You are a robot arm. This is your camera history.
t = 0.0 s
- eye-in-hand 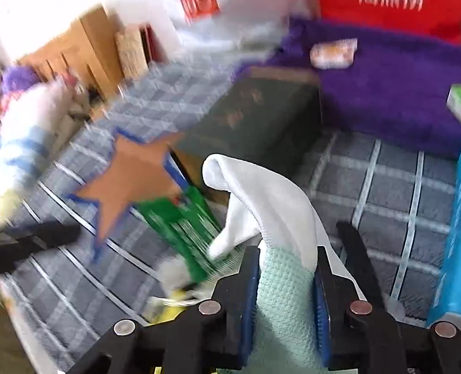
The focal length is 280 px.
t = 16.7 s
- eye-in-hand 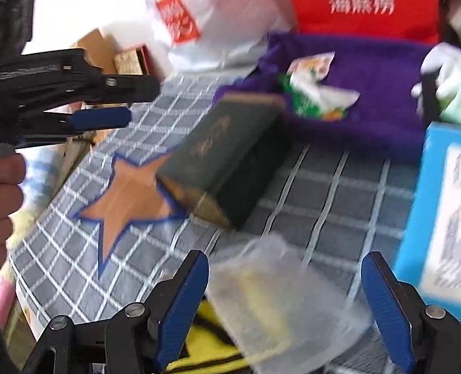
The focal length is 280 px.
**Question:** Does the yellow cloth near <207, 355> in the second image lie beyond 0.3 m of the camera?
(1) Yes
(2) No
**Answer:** 2

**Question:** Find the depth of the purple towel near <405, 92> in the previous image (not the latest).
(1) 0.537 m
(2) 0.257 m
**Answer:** 2

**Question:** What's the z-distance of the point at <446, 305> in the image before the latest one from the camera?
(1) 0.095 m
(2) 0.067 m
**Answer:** 1

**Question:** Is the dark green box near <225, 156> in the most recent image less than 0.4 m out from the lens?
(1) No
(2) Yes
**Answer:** 2

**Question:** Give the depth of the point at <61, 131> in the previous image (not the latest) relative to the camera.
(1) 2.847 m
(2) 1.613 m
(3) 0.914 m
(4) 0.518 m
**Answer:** 3

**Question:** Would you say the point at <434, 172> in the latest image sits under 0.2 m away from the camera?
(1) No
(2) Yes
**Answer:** 2

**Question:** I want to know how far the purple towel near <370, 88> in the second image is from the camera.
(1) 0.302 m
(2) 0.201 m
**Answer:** 1

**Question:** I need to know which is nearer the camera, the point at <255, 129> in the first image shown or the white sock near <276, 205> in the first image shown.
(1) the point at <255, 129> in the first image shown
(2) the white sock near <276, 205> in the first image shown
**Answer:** 2

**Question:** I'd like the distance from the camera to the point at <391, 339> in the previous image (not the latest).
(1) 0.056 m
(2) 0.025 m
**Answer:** 1

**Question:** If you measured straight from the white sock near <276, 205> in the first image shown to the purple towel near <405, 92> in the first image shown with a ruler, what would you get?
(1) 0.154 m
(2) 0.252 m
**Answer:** 2

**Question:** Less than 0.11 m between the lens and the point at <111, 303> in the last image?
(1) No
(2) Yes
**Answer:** 1

